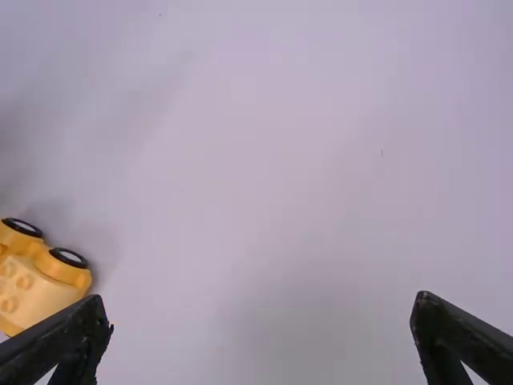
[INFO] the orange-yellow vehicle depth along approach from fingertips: 9.0 centimeters
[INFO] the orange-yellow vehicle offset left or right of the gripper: Left 14.2 centimeters
